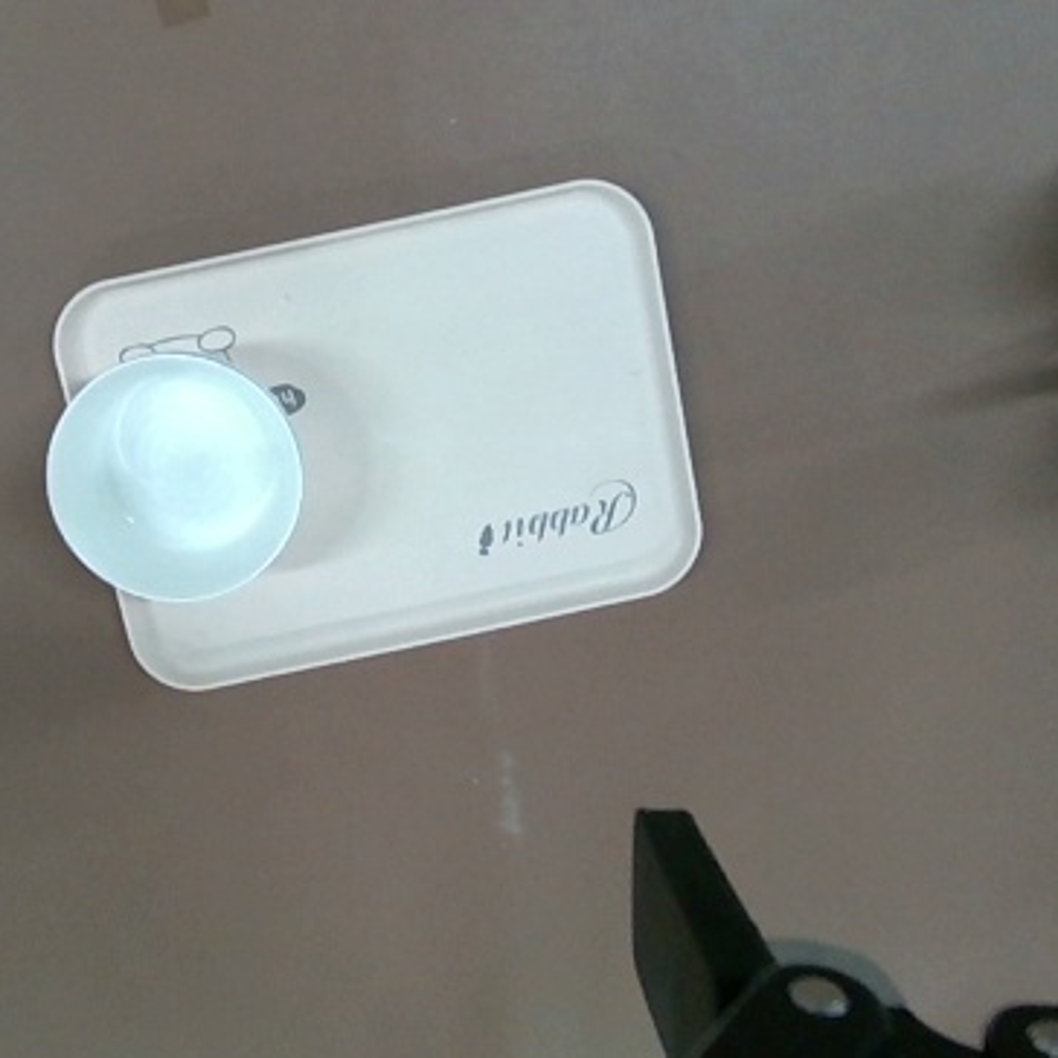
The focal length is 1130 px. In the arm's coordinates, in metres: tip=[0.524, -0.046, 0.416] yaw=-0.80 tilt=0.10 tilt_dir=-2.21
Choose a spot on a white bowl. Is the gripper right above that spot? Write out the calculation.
White bowl: pixel (175, 460)
Where the gripper would land: (341, 376)
Error right in the image ≈ -0.084 m
Error up in the image ≈ -0.039 m
Image right, in the arm's axes = (cos(yaw), sin(yaw)) = (cos(-0.80), sin(-0.80)) = (0.697, -0.717)
Image up, in the arm's axes = (-sin(yaw), cos(yaw)) = (0.717, 0.697)
Move = error right × image right + error up × image up = -0.084 × (0.697, -0.717) + (-0.039) × (0.717, 0.697) = (-0.087, 0.033) m
New position = tip + move = (0.524, -0.046) + (-0.087, 0.033) = (0.437, -0.013) m
Distance to move = √((-0.087)² + 0.033²) = 0.093 m
Lined up (within 0.02 m)? 0.093 ≥ 0.02, so no
